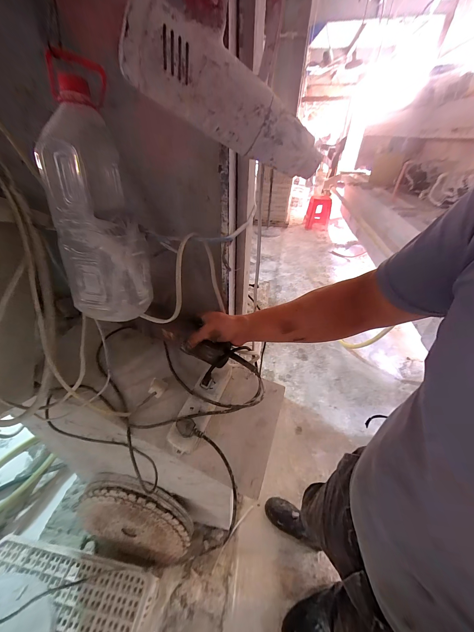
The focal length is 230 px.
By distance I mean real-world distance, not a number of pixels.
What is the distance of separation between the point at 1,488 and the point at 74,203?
1.577 metres

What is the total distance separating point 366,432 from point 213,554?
92.1 centimetres

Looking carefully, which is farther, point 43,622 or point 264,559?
point 264,559

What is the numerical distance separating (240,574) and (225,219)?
1206 millimetres

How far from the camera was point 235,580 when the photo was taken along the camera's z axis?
0.848 metres

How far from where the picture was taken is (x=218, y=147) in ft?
1.159

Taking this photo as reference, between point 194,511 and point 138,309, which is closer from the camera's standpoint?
point 138,309

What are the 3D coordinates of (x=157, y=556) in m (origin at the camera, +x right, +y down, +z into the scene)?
(-0.288, 0.873, 0.851)

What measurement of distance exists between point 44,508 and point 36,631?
0.718m

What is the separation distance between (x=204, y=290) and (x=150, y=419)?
306mm

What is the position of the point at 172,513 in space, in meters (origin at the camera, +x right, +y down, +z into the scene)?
(-0.259, 0.789, 0.938)

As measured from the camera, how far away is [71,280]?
1.109 feet

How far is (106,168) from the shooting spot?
0.346m

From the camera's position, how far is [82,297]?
345 mm

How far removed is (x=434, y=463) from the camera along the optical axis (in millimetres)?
213

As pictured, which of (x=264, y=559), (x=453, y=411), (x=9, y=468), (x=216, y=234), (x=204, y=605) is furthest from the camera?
(x=9, y=468)

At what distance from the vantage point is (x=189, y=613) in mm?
785

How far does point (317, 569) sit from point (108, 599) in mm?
716

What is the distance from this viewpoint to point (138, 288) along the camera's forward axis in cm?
36.6

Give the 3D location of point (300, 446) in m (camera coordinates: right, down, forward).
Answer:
(0.333, 0.685, 1.234)

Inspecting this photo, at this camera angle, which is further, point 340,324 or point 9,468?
point 9,468

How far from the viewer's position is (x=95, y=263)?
321 millimetres

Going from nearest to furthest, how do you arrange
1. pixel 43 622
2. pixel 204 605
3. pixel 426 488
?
pixel 426 488 < pixel 43 622 < pixel 204 605
